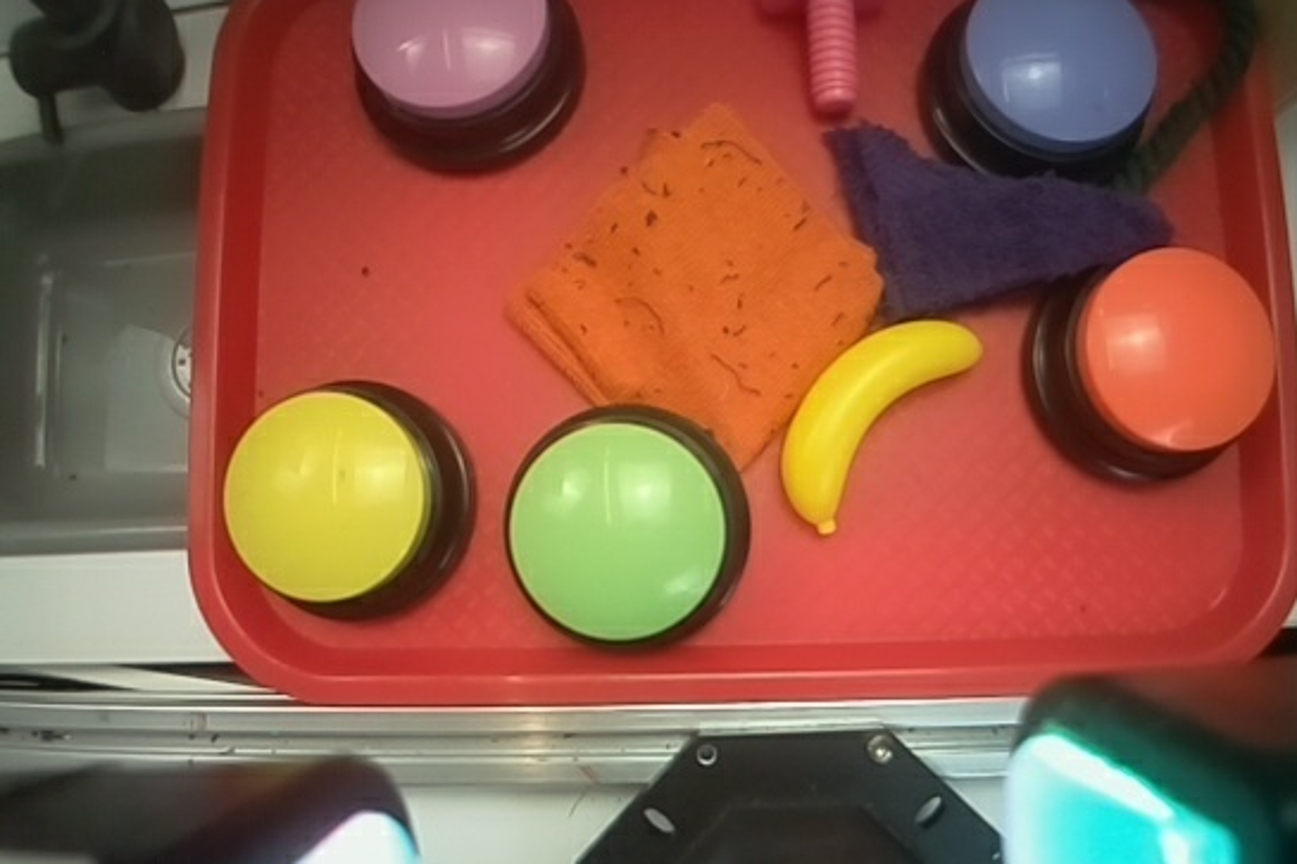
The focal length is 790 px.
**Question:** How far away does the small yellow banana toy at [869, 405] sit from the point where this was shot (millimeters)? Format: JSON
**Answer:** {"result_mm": 272}

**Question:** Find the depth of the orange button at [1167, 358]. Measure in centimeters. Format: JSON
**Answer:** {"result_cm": 25.8}

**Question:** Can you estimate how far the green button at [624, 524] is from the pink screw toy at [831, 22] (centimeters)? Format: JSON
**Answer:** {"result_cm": 20.2}

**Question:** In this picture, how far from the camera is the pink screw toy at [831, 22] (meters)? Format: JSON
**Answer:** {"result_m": 0.283}

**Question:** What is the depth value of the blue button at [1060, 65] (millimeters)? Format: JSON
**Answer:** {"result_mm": 269}

